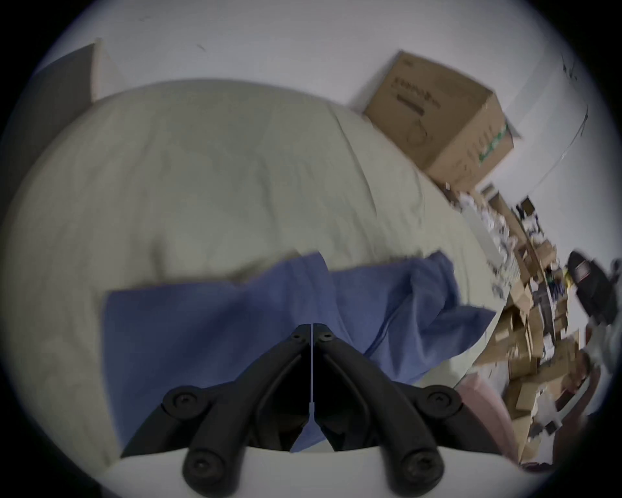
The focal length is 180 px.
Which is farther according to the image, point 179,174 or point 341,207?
point 341,207

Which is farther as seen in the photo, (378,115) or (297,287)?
(378,115)

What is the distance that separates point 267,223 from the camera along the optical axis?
0.607 ft

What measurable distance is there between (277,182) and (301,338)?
0.19 meters

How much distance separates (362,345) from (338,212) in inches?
6.35

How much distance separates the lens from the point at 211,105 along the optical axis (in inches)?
11.07

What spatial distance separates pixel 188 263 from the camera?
13.5cm

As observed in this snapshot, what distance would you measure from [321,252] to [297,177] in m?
0.12

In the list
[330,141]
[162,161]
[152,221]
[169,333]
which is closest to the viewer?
[169,333]

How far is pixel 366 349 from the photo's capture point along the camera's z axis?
0.16m

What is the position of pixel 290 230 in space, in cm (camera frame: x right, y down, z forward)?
(-2.2, -2.1, 19.2)

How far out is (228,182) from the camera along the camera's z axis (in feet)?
0.64

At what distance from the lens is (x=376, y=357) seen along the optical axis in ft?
0.50

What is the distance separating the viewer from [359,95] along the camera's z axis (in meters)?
0.77

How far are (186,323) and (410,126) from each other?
0.95 meters

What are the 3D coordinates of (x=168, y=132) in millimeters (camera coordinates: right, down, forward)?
(-234, -193, 201)

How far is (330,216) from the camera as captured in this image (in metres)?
0.23

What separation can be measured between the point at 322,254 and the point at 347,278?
0.04 metres

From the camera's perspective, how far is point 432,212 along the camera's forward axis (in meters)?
0.38

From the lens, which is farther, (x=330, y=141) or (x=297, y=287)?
(x=330, y=141)

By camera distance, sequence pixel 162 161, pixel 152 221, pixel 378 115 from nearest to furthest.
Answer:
pixel 152 221 < pixel 162 161 < pixel 378 115

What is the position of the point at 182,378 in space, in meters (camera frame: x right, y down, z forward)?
(-0.094, 0.094, 0.091)

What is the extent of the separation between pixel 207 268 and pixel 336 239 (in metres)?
0.14
